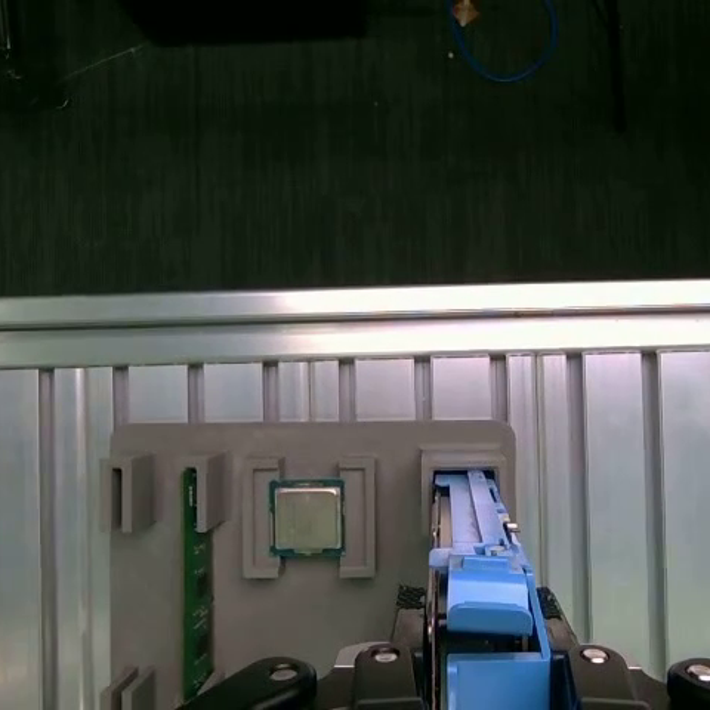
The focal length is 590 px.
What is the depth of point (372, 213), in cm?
112.5
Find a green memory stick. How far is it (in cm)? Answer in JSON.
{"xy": [194, 576], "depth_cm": 27.5}
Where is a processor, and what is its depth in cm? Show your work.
Pixel: (306, 518)
Edge pixels: (306, 479), (306, 555)
Size in the image = 555 - 479 = 76 px
Physical size: about 3.6 cm
Depth = focal length * physical size / size in the image = 590 * 3.6 / 76 = 27.9 cm
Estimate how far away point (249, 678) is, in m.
0.100
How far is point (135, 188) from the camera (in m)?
1.120
